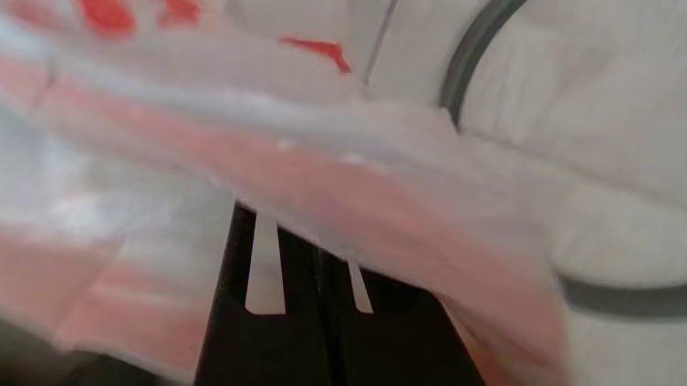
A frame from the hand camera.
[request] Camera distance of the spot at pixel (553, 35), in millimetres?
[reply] 378mm
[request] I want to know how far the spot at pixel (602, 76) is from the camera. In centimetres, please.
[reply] 38.6cm
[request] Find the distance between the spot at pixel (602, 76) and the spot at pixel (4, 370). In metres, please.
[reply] 0.555m
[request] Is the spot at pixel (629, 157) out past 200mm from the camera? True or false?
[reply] True
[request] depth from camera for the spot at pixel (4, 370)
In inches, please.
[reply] 20.7in
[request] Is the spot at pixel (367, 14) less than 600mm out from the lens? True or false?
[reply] True
